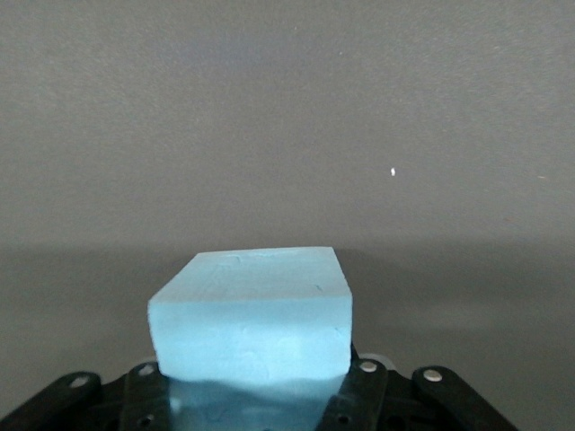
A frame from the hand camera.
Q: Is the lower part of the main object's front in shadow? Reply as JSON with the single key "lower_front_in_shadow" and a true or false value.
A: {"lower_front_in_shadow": true}
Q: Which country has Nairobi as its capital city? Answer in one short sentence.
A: Nairobi is the capital of Kenya.
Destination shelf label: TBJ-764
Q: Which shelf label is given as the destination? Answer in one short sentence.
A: The destination shelf label is TBJ-764.
Q: Work out whether the spot at 505,291 or the blue block at 252,324 is the more distant one.
A: The spot at 505,291.
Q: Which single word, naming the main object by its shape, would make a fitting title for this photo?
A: Block
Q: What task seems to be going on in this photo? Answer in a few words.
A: Gripping an object
